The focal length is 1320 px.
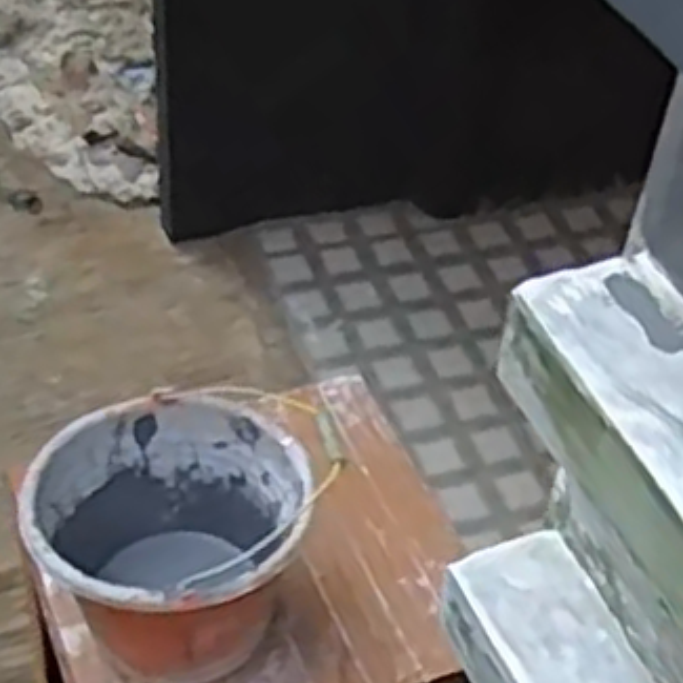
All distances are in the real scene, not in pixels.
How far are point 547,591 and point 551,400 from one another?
241 millimetres

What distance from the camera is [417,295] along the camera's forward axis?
2494 millimetres

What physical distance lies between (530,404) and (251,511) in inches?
26.42

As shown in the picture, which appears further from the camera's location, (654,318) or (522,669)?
(522,669)

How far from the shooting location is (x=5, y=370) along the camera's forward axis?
225.8 cm

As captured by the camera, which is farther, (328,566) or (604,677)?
(328,566)

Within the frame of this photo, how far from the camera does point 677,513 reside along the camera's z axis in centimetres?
67.8

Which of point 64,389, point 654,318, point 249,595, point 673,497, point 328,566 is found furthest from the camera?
point 64,389

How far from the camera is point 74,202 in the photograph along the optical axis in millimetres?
2720

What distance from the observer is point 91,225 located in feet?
8.697

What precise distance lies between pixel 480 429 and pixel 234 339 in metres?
0.477

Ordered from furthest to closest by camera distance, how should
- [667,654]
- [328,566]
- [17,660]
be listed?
[17,660] > [328,566] > [667,654]

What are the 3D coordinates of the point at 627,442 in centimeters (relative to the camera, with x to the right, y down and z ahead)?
(15.3, 5.4, 71.0)

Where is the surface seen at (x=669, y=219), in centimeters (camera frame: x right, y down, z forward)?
(19.2, -7.1, 78.6)

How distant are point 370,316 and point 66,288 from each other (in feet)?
1.836

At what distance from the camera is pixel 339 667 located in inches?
53.89

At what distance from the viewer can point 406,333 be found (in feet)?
7.906

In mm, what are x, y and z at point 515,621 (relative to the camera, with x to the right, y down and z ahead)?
(127, 204, 954)

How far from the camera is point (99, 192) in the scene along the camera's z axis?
2.830 m

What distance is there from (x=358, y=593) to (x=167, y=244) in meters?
1.305

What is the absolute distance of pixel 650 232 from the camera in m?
0.807

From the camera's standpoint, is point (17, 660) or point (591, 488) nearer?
point (591, 488)

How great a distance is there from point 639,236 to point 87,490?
2.421 ft
